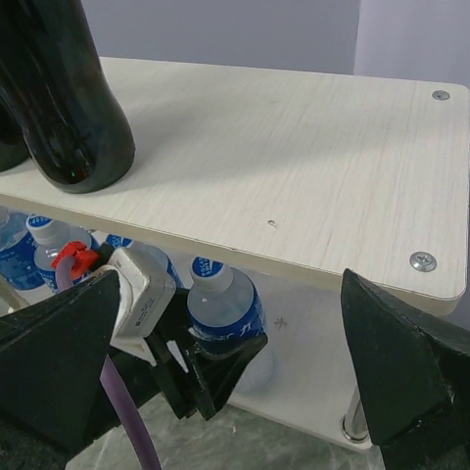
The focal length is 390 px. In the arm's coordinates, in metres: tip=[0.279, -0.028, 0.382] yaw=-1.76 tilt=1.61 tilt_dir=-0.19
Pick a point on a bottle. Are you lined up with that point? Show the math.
Bottle: at (32, 46)
Where the gripper would land if lowered vertically: (238, 321)
Offset right in the image ≈ -0.091 m
Offset up in the image ≈ 0.105 m
Image right, in the arm's axes = (cos(yaw), sin(yaw)) = (cos(-1.76), sin(-1.76)) = (-0.188, -0.982)
Image up, in the arm's axes = (-sin(yaw), cos(yaw)) = (0.982, -0.188)
Move = offset right · image right + offset up · image up = -0.091 · (-0.188, -0.982) + 0.105 · (0.982, -0.188) = (0.120, 0.070) m
New position = tip + move = (0.279, -0.028) + (0.120, 0.070) = (0.399, 0.042) m
Distance to move = √(0.120² + 0.070²) = 0.139 m
Lined up (within 0.02 m)? 0.139 ≥ 0.02, so no
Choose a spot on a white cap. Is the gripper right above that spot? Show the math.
White cap: at (212, 276)
Where the gripper would land if lowered vertically: (238, 321)
Offset right in the image ≈ -0.031 m
Offset up in the image ≈ 0.084 m
Image right, in the arm's axes = (cos(yaw), sin(yaw)) = (cos(-1.76), sin(-1.76)) = (-0.188, -0.982)
Image up, in the arm's axes = (-sin(yaw), cos(yaw)) = (0.982, -0.188)
Move = offset right · image right + offset up · image up = -0.031 · (-0.188, -0.982) + 0.084 · (0.982, -0.188) = (0.088, 0.015) m
New position = tip + move = (0.279, -0.028) + (0.088, 0.015) = (0.367, -0.013) m
Distance to move = √(0.088² + 0.015²) = 0.089 m
Lined up (within 0.02 m)? 0.089 ≥ 0.02, so no
